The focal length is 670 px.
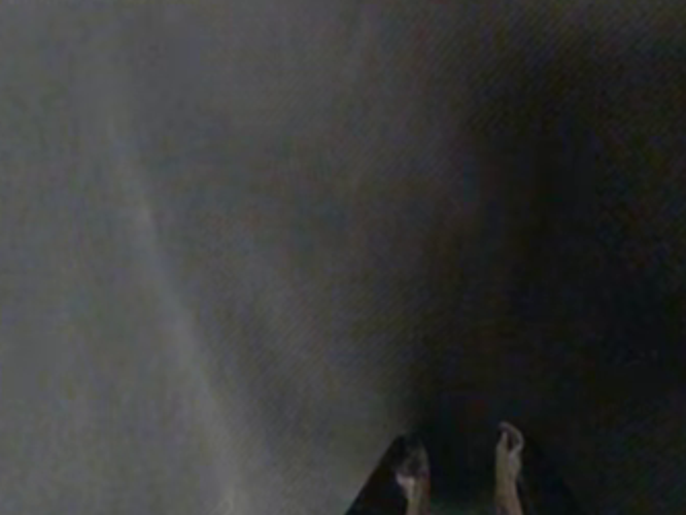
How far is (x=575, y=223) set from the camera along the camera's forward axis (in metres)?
0.091

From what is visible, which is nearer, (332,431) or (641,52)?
(641,52)

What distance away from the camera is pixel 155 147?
11.3 centimetres

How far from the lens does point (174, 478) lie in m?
0.121

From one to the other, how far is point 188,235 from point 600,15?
7.2 cm

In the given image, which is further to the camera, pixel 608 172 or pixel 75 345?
pixel 75 345

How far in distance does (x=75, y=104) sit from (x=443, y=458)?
0.083 m

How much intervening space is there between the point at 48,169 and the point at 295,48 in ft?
0.159

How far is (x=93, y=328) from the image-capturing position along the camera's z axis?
0.123 meters

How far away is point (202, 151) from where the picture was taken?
0.362ft

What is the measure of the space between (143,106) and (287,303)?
0.129 feet

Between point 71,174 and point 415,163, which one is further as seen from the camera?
point 71,174

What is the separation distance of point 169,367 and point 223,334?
0.039ft

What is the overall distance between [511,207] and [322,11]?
0.041 metres

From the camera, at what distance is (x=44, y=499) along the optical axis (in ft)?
0.430

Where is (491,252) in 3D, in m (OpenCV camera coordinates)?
(0.022, -0.001, 0.096)

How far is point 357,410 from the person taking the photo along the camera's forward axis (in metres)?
0.107

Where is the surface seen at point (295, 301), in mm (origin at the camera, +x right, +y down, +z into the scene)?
(-7, 7, 108)

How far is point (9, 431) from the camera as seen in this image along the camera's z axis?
13.2 centimetres

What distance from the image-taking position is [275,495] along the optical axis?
0.374 feet

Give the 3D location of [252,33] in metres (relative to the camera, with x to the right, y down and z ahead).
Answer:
(-0.013, -0.034, 0.105)
